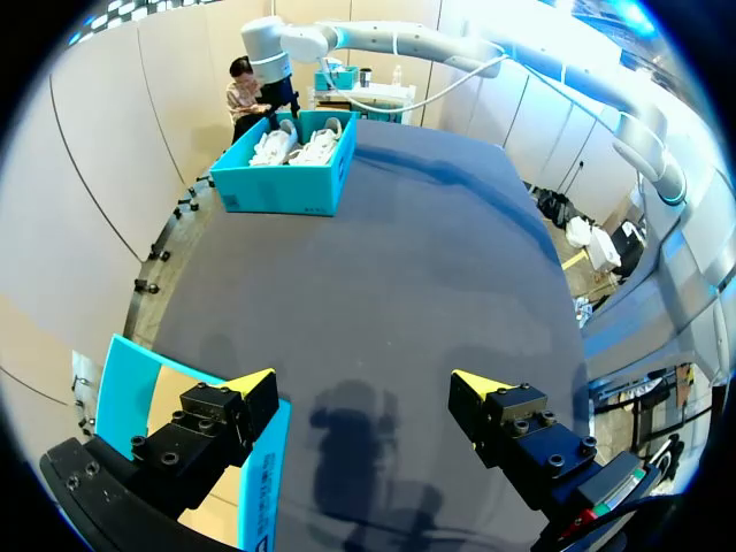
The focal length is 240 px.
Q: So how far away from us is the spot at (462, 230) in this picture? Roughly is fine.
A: Roughly 56 centimeters
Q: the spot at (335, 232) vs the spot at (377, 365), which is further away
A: The spot at (335, 232)
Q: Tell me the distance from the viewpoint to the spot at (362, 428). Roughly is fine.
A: Roughly 33 centimeters
